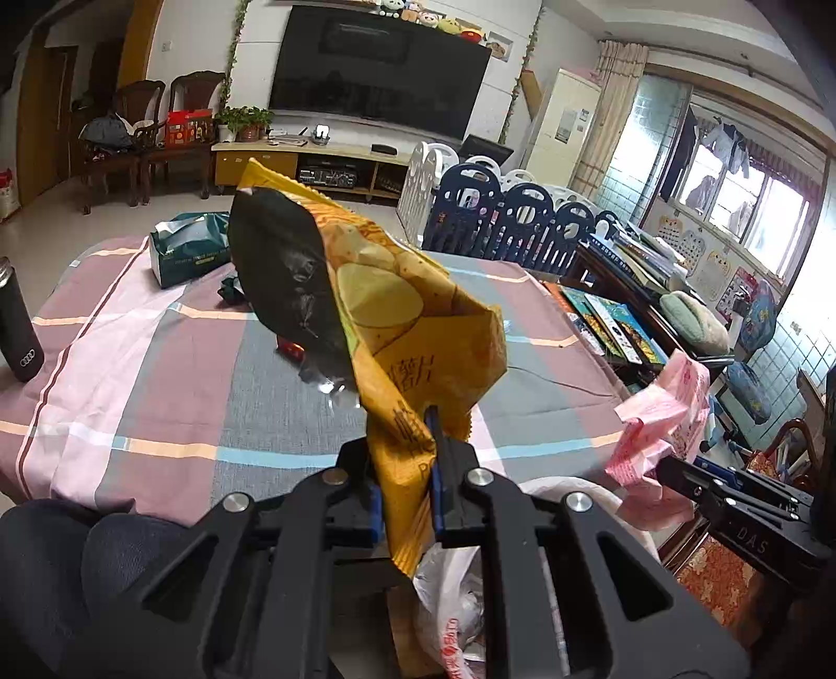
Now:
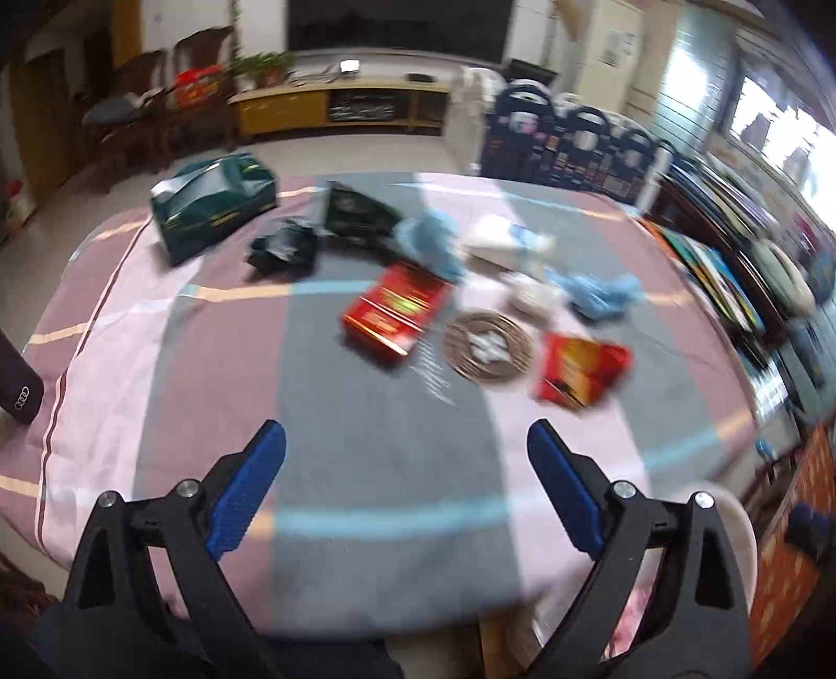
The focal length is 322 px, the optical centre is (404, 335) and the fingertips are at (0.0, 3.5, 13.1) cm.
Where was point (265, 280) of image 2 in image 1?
[230, 308]
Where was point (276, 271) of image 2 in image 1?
[238, 302]
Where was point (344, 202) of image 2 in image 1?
[290, 258]
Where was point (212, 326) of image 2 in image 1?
[190, 333]
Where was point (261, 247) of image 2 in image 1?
[230, 284]
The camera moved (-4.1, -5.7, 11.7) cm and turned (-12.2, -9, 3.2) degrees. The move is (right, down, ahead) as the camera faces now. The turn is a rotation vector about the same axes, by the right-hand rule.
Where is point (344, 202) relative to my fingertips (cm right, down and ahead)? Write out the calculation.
In image 1: (290, 258)
Lens distortion: too large to triangulate
Depth by eye ≈ 30.0 cm
Right of the camera ≈ -6.1 cm
Down from the camera ≈ -13.4 cm
From the fingertips = (right, down, depth) − fingertips = (-6.1, -13.4, 30.0) − (0.0, 3.5, 13.1) = (-6.1, -16.9, 16.9) cm
If I closed now, would that point be between the fingertips? no
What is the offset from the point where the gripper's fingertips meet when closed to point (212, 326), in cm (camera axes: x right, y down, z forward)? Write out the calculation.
In image 1: (190, 333)
Lens distortion: too large to triangulate
Depth by eye ≈ 25.3 cm
Right of the camera ≈ -17.2 cm
Down from the camera ≈ -0.8 cm
From the fingertips = (right, down, depth) − fingertips = (-17.2, -0.8, 25.3) − (0.0, 3.5, 13.1) = (-17.2, -4.3, 12.2) cm
If I closed now, would that point be between the fingertips? no
